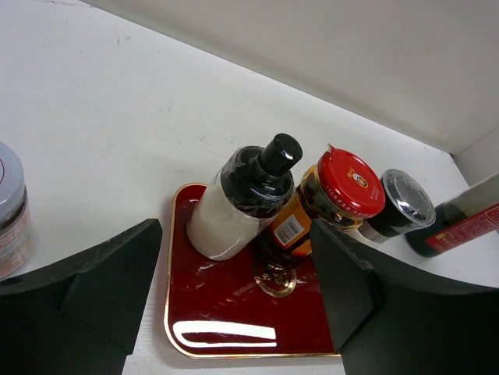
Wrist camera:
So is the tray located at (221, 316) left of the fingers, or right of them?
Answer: left
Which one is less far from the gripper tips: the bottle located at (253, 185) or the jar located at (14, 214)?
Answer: the bottle
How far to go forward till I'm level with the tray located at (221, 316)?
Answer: 0.7 cm
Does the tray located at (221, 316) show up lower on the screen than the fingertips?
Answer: yes
